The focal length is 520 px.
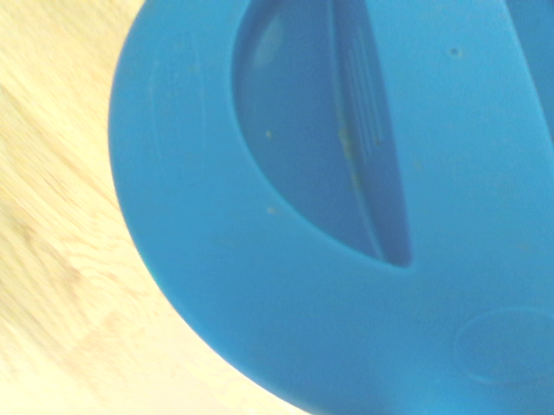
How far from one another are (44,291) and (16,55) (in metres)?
0.153

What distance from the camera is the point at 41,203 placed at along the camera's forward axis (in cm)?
34.6

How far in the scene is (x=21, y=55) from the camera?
0.338m

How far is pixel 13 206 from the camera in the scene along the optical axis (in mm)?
343

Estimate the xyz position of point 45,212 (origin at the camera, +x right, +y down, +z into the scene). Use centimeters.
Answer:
(-15.2, 0.6, 34.6)

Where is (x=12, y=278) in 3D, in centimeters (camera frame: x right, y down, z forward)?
(-17.2, 4.9, 34.4)

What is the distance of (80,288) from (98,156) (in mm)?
89

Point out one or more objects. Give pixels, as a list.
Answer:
- blue lid [346, 217]

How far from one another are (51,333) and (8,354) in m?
0.030

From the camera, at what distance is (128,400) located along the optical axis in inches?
14.25

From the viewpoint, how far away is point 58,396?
353 millimetres

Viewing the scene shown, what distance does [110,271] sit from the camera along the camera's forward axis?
1.164 ft

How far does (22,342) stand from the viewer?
347mm

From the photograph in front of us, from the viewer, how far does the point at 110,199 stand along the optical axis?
0.352m

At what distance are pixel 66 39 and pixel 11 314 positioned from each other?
0.182m
